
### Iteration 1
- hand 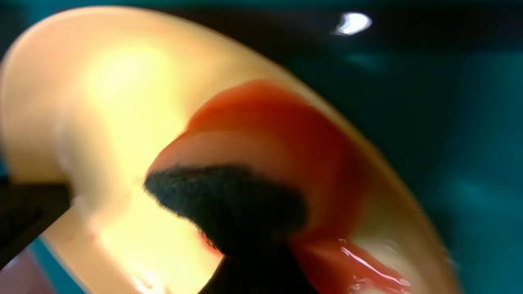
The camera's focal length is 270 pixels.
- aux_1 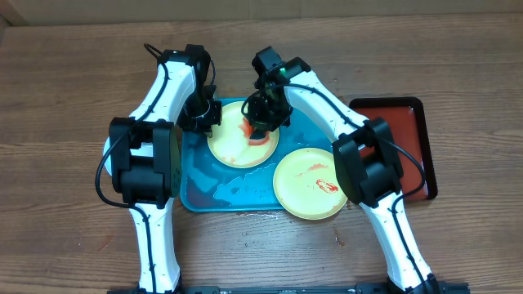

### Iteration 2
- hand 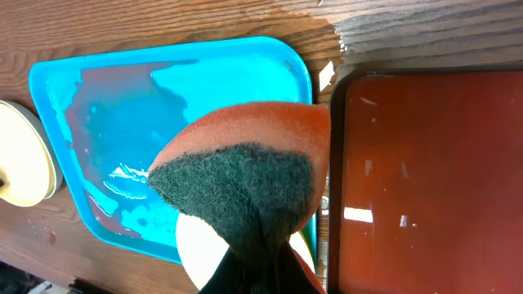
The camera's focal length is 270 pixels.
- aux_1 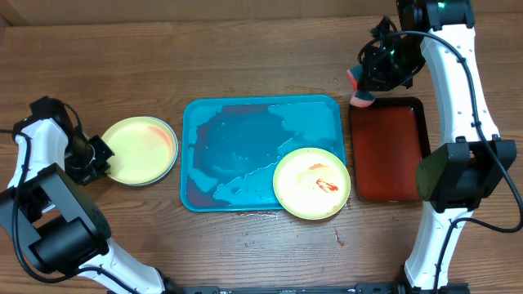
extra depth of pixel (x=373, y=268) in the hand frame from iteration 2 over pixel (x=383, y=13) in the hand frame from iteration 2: 7.8 cm.
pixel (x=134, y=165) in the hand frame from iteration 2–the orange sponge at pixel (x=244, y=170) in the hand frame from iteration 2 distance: 34.9 cm.
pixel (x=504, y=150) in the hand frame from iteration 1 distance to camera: 6.3 cm.
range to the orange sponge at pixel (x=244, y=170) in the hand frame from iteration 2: 7.3 cm.
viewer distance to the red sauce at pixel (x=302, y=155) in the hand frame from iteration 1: 8.0 cm.
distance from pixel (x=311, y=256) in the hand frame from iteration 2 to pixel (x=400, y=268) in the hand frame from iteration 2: 9.0 cm.
